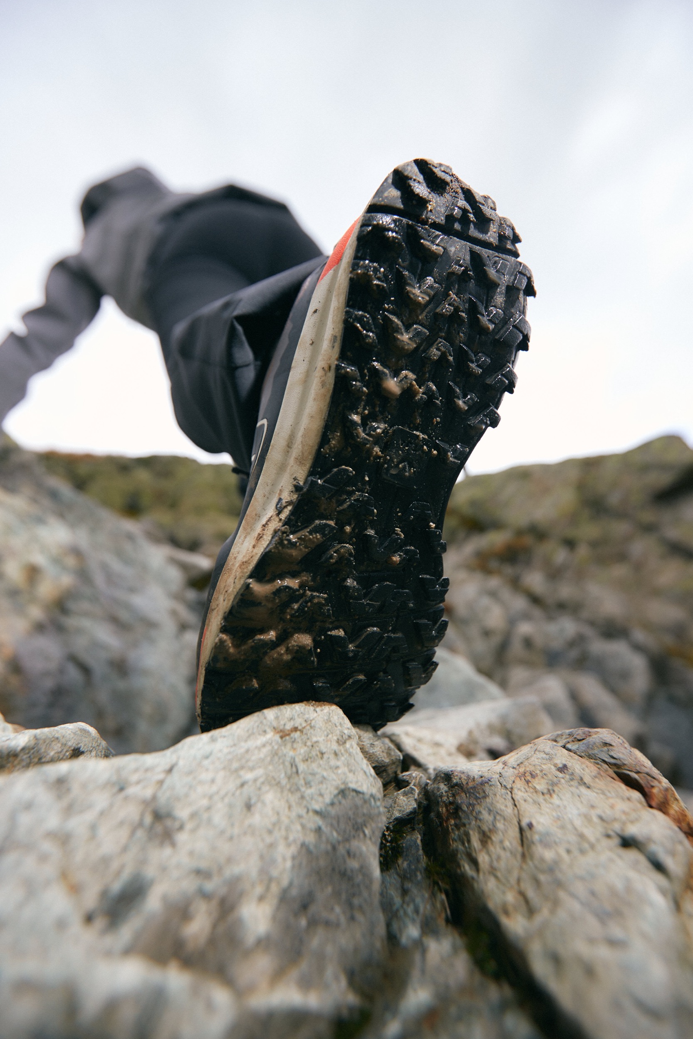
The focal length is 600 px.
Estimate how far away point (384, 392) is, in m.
0.284
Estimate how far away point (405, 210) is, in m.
0.275
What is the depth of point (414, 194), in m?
0.277
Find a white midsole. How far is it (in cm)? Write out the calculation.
Pixel: (287, 441)
Endpoints: (196, 698), (358, 220)
Span in the image = √((358 - 196)² + (698 - 220)²) = 505 px
Physical span ≈ 24.7 cm
Depth = focal length × physical span / span in the image = 600 × 24.7 / 505 = 29.3 cm
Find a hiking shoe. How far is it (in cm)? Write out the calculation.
Pixel: (367, 458)
Endpoints: (284, 699), (455, 176)
Span in the image = √((455 - 284)² + (699 - 176)²) = 550 px
Physical span ≈ 27.4 cm
Depth = focal length × physical span / span in the image = 600 × 27.4 / 550 = 29.9 cm
